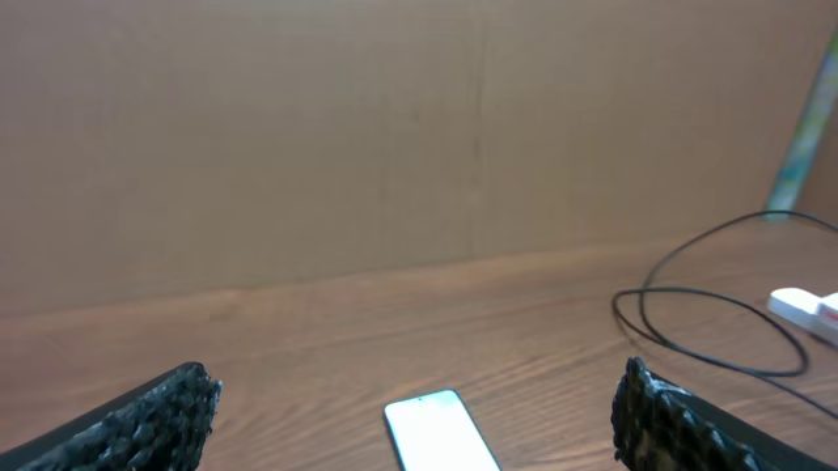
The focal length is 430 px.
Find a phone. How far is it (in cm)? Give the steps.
Pixel: (435, 433)
Edge pixels: (397, 449), (477, 428)
Span in pixels = sqrt((477 - 397)^2 + (449 - 428)^2) = 83 px
Physical span ≈ 7.3 cm
Depth = focal length * physical span / span in pixels = 430 * 7.3 / 83 = 37.8 cm
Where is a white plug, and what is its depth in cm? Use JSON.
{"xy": [795, 305], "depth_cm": 54.5}
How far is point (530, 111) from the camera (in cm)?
65.8
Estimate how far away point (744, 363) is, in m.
0.479
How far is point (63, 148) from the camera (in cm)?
49.9
